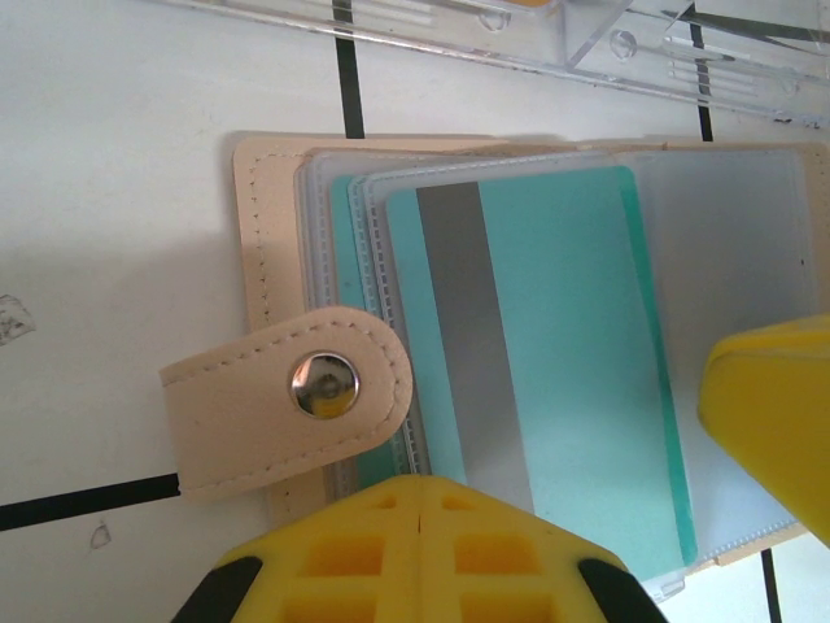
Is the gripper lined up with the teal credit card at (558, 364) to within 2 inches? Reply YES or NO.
YES.

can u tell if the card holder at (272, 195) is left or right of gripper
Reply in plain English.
Horizontally, the card holder at (272, 195) is offset from the gripper to the left.

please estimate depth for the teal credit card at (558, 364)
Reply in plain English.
The teal credit card at (558, 364) lies at roughly 4.1 inches from the camera.

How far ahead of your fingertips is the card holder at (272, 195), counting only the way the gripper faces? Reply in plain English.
The forward distance from the fingertips along the tool axis to the card holder at (272, 195) is 1.2 inches.

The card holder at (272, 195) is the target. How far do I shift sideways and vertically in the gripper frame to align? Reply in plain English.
Aligning the claw with the card holder at (272, 195) in the tool frame takes 1.1 inches left and 1.9 inches up.

